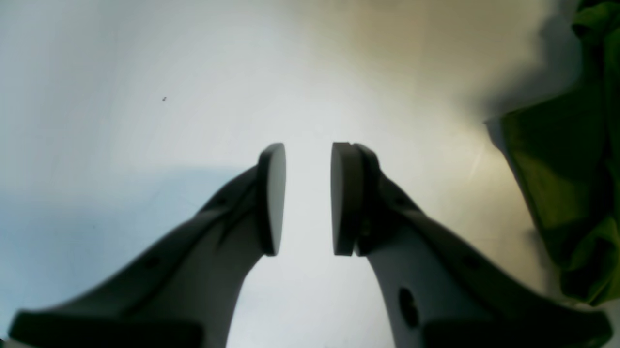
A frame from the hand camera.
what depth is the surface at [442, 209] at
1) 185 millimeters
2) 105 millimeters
1

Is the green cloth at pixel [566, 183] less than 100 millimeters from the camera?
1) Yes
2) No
2

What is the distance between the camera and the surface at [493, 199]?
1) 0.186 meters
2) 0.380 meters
1

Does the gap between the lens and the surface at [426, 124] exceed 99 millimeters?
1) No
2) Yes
2

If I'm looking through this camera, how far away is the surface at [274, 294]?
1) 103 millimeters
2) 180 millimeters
2

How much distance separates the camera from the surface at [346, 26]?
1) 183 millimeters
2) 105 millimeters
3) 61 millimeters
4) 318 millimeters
1

